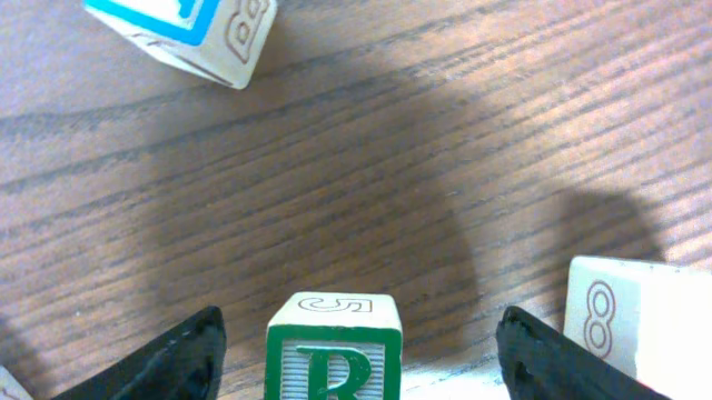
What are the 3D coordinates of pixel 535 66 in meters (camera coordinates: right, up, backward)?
(0.054, 0.041, -0.110)

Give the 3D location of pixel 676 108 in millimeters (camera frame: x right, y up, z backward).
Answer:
(97, 28, -109)

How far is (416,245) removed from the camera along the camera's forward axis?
0.11 metres

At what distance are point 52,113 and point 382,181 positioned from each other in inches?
4.17

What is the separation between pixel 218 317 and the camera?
3.67 inches

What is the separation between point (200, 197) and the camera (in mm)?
111

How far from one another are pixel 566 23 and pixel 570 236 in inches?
2.57

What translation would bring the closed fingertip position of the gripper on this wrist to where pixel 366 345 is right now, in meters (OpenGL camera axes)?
(0.003, 0.002, 0.017)

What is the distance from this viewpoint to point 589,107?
11.0 centimetres

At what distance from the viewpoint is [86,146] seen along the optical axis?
0.368 ft

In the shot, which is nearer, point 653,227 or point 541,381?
point 541,381

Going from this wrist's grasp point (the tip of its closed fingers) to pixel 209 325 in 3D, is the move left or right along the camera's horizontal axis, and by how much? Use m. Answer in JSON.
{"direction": "left", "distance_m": 0.035}

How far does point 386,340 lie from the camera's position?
78mm

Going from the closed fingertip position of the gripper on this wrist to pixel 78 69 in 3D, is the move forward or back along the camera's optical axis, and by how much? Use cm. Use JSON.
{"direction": "forward", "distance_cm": 1.8}

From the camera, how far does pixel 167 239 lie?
0.11m

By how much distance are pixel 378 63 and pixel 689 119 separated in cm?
9.6

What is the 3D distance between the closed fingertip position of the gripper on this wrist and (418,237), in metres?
0.03

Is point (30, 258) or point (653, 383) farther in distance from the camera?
point (30, 258)

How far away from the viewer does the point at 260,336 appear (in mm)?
109

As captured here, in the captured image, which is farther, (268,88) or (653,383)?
(268,88)

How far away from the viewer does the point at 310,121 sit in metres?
0.11

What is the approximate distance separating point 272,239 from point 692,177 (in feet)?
0.42

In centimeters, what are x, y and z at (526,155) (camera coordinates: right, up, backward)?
(5.1, 1.4, -10.9)

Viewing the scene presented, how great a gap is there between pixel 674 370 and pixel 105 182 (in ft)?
0.51
